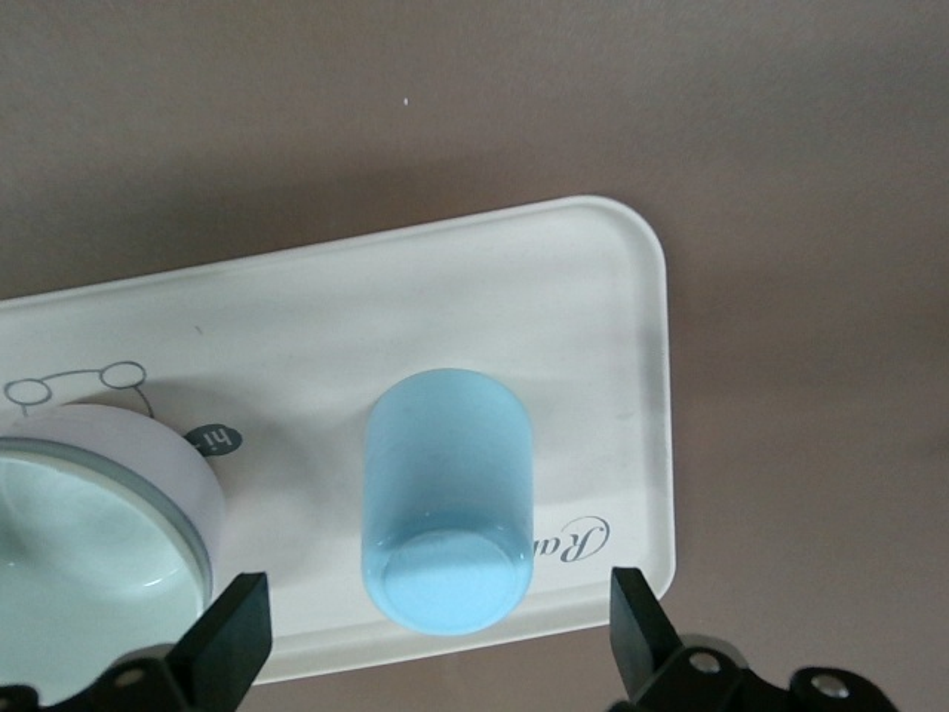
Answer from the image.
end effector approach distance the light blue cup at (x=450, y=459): 0.035 m.
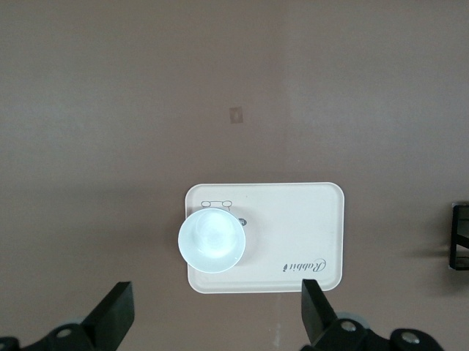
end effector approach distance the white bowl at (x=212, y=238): 0.373 m.
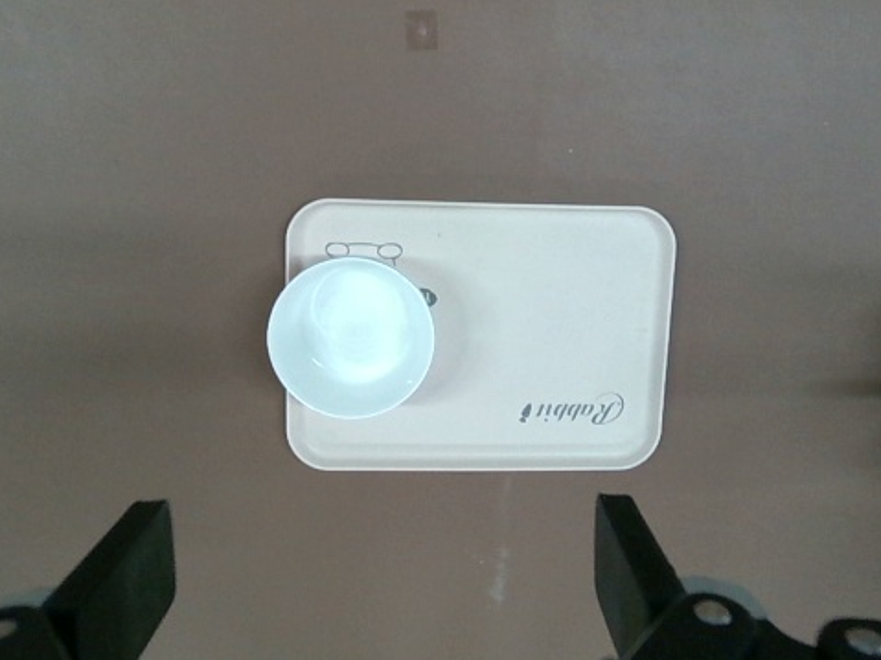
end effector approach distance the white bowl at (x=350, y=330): 0.386 m.
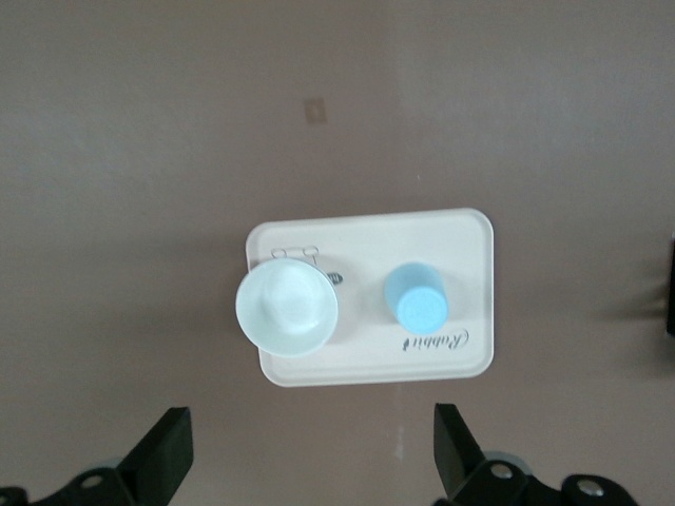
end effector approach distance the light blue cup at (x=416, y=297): 0.273 m.
